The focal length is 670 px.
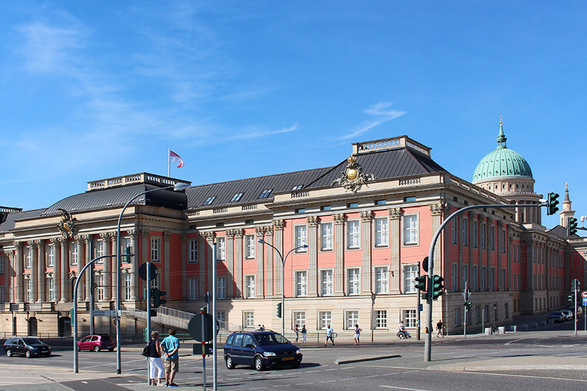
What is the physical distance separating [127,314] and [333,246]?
21.2 m

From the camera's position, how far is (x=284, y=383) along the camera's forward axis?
21.8 meters

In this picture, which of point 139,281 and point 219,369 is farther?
point 139,281

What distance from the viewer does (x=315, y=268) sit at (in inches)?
2411

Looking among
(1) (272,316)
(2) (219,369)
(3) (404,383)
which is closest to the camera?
(3) (404,383)

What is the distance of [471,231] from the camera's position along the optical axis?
5965 cm

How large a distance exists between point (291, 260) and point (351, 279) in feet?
22.2

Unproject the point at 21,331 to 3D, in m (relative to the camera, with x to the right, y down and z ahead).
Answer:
(-29.99, 15.05, 72.55)

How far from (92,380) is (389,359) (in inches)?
507

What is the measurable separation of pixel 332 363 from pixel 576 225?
14084 millimetres

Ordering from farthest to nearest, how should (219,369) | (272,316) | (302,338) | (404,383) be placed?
(272,316)
(302,338)
(219,369)
(404,383)

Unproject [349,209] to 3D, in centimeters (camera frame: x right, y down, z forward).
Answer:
(499, 126, 5936)

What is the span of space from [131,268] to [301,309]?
61.4 ft

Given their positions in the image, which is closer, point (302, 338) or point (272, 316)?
point (302, 338)

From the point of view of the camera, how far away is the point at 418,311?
4384 centimetres

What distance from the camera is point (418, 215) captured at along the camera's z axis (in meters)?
55.5

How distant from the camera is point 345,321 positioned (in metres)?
58.3

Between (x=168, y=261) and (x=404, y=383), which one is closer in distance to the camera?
(x=404, y=383)

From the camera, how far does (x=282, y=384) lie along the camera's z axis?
21.7 m

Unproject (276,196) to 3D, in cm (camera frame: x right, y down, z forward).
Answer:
(-163, 14, 6417)

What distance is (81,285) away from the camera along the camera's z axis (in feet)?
243

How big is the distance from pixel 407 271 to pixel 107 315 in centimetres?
2953

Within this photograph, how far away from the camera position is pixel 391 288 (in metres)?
56.1
